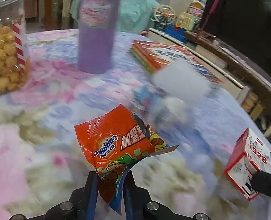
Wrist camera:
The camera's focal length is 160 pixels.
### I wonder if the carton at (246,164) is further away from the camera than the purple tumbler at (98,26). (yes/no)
no

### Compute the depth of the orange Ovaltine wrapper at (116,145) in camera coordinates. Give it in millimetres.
approx. 109 mm

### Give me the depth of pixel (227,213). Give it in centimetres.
approx. 12.9 cm

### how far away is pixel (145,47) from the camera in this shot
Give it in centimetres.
approx. 34.6 cm

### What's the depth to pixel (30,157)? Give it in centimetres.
approx. 12.6 cm

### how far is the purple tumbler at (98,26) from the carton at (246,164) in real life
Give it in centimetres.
approx. 24.9 cm

